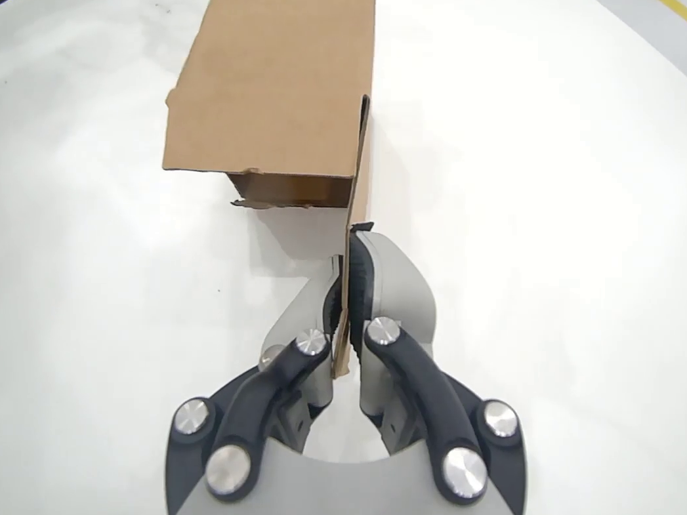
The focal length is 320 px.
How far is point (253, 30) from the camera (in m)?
0.130
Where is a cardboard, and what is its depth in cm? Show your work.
Location: (275, 80)
Edges: (175, 86), (369, 96)
Size in the image = √((369 − 175)² + (96 − 86)²) = 194 px
Real size ≈ 7.5 cm
Depth = focal length × real size ÷ size in the image = 320 × 7.5 ÷ 194 = 12.4 cm
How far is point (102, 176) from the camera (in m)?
0.239
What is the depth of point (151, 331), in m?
0.194
